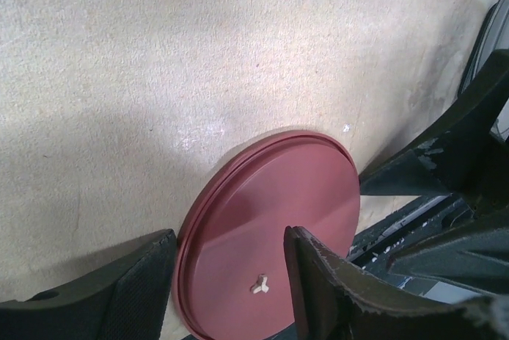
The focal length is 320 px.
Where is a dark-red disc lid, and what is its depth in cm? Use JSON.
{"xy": [287, 183], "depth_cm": 17.3}
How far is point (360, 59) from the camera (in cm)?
19.2
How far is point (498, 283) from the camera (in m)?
0.171
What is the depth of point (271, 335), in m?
0.230
